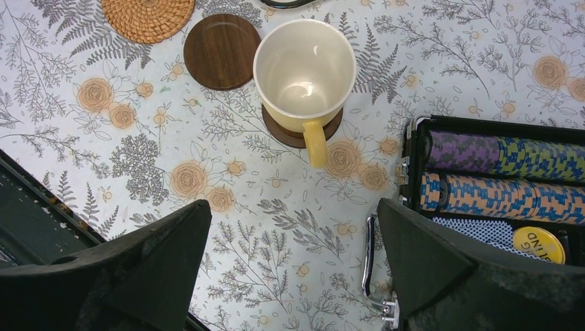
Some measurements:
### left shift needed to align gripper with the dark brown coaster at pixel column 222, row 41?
Yes.

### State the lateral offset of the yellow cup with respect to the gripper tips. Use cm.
Maybe 1.1 centimeters to the right.

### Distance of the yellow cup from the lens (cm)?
That's 29.4 centimeters.

